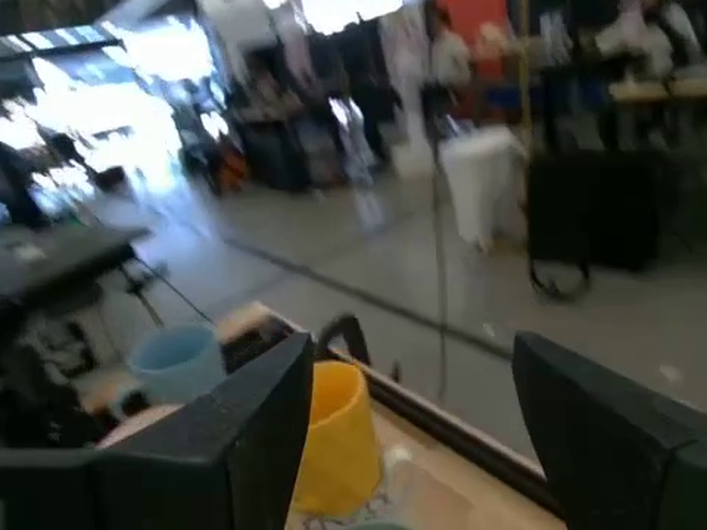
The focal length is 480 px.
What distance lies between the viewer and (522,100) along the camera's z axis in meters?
3.399

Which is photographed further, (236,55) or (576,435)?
(236,55)

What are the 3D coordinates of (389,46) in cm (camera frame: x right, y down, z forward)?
(32.3, -192.8, 424.3)

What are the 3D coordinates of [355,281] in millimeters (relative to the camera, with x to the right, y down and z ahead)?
(18, 108, 3045)

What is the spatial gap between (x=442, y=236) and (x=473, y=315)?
1131 mm

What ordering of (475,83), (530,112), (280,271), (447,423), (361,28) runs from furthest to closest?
(361,28), (475,83), (280,271), (530,112), (447,423)

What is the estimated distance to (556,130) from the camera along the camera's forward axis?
9.746 feet

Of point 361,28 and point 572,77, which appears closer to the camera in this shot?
point 572,77

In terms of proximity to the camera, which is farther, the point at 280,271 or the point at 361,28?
the point at 361,28

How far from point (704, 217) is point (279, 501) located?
341.7 cm

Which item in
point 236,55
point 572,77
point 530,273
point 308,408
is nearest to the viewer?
point 308,408

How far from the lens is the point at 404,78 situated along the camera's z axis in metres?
4.324

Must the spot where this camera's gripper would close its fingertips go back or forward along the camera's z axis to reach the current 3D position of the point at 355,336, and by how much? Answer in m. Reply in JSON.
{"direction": "forward", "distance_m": 0.666}

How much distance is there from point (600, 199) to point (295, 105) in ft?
10.818

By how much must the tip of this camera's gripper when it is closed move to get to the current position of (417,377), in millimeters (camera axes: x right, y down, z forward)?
(263, 466, 1951)

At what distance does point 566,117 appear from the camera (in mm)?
2938

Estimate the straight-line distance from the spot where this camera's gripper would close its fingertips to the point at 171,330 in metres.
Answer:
0.472

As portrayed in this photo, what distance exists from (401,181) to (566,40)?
2325 mm

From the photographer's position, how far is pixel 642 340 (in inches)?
75.44

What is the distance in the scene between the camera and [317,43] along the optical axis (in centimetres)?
453.0

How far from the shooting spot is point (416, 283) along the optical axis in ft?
9.337

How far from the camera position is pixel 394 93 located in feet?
14.768

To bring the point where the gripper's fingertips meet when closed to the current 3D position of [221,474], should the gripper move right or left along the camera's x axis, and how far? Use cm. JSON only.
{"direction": "left", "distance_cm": 3.1}

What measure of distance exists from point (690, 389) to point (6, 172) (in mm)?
2073

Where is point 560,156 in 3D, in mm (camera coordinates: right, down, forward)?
(1044, -545, 2379)

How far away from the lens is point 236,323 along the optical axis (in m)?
0.907

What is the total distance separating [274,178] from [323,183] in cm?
55.9
